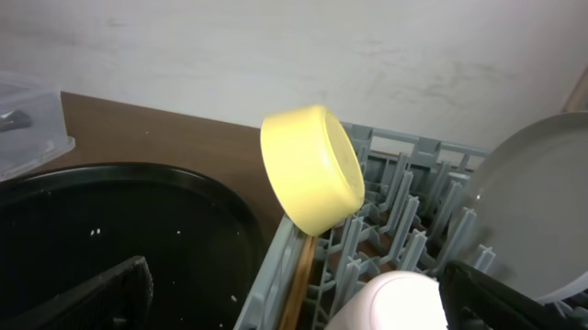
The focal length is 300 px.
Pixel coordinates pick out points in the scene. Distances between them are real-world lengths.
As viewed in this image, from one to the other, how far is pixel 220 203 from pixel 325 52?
1.140 feet

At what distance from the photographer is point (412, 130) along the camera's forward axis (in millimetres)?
585

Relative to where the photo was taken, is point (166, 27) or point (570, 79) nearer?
point (570, 79)

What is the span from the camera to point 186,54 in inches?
24.22

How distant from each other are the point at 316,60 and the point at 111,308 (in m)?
0.553

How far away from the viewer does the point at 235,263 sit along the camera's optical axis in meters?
0.312

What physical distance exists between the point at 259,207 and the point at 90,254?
198 mm

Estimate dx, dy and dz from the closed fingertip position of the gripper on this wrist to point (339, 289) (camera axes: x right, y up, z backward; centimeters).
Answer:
(4.2, -7.3, -16.1)

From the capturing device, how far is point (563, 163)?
0.278m

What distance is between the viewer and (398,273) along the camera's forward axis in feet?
0.501

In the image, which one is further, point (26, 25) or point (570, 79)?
point (26, 25)

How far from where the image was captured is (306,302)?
265 mm

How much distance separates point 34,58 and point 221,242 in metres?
0.723

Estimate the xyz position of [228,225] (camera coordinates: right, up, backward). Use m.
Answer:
(-0.076, -0.075, -0.360)

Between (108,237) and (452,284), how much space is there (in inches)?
13.62

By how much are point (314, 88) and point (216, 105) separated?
220 millimetres

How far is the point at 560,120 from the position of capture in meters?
0.285

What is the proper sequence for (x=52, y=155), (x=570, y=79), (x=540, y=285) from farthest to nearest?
1. (x=570, y=79)
2. (x=52, y=155)
3. (x=540, y=285)

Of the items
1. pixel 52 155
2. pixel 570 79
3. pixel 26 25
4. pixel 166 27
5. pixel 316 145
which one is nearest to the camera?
pixel 316 145

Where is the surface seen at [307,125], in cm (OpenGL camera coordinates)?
(1.1, 2.8, -21.3)

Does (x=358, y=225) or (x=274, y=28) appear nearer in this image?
(x=358, y=225)

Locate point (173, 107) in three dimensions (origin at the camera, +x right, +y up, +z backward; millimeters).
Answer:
(-268, 128, -676)

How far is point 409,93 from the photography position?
1.830 ft

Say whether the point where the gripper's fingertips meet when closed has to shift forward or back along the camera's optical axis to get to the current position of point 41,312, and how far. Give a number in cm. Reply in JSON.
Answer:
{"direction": "back", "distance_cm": 3.5}

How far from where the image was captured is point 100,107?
657 millimetres

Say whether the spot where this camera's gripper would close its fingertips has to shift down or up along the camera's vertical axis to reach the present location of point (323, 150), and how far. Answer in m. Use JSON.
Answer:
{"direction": "up", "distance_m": 0.044}

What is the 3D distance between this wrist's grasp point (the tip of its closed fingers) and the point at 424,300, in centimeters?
8.4
